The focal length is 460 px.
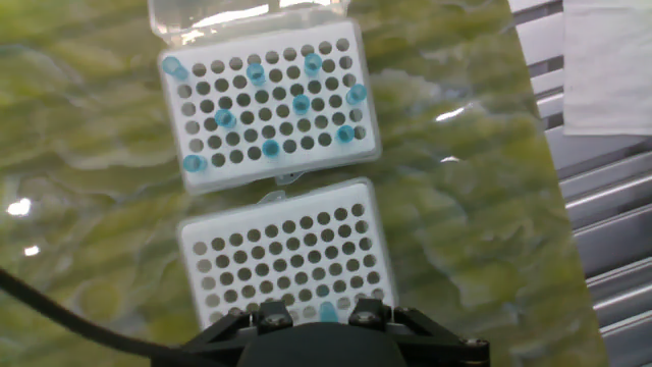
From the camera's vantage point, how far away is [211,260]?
268 mm

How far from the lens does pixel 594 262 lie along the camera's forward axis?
34.4 centimetres

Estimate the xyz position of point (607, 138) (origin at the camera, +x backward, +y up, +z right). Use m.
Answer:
(-0.342, 0.030, 0.206)

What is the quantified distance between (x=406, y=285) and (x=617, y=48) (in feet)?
0.77

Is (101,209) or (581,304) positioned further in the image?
(581,304)

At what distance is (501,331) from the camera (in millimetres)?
338

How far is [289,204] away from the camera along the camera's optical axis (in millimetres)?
274

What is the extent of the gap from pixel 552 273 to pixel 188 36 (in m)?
0.31

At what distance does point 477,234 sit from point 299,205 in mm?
142

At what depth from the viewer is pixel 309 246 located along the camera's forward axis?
0.898ft

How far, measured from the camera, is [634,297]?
13.66 inches

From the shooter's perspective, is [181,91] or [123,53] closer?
[181,91]

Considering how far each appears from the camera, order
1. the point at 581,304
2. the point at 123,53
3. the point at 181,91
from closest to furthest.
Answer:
the point at 181,91 → the point at 123,53 → the point at 581,304

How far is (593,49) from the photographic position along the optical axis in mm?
338

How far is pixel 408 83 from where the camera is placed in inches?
12.96

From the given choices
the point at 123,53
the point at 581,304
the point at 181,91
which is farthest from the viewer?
the point at 581,304

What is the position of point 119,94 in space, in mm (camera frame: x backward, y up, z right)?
(-316, 58, -143)

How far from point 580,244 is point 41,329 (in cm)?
38.7

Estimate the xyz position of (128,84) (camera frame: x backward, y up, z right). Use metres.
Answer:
(-0.316, 0.065, -0.137)

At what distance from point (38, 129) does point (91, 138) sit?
0.04 meters

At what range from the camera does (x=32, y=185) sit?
0.31 metres

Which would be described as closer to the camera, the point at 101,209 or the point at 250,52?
the point at 250,52

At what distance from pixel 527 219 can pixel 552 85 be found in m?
0.10
